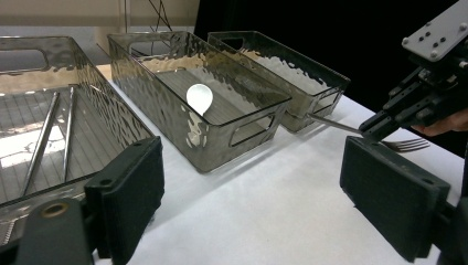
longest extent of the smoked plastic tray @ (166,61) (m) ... 0.272
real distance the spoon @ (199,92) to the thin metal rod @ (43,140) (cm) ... 21.8
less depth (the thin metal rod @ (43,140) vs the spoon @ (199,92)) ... thin metal rod
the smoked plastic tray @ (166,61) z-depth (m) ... 0.463
